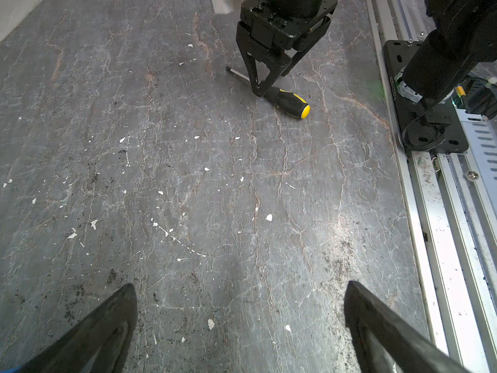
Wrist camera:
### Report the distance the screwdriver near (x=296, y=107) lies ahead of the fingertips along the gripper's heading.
Roughly 236mm ahead of the tips.

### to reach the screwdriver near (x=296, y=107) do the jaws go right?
Yes.

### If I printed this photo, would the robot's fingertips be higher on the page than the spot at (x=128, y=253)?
No.

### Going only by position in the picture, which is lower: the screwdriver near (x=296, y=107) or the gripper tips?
The gripper tips are lower in the picture.

